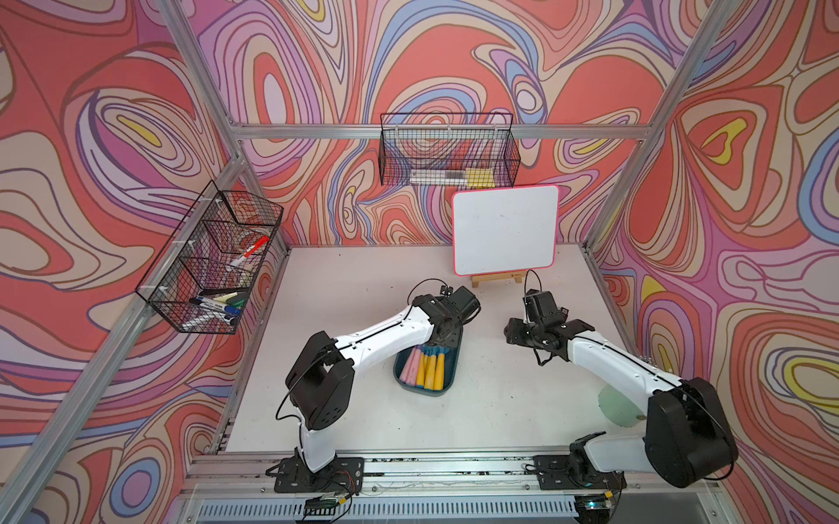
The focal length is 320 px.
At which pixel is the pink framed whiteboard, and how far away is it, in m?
(505, 229), 1.026 m
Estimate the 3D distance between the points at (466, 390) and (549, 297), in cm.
36.4
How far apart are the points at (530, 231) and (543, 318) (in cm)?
44.4
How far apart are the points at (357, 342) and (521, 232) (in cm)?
73.9
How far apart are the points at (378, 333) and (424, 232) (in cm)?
75.8
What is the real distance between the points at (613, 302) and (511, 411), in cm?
57.5
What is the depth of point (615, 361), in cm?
53.0
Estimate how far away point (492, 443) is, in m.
0.809
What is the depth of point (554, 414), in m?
0.841
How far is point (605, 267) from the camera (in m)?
1.186
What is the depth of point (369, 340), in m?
0.515
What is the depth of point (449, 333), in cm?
64.3
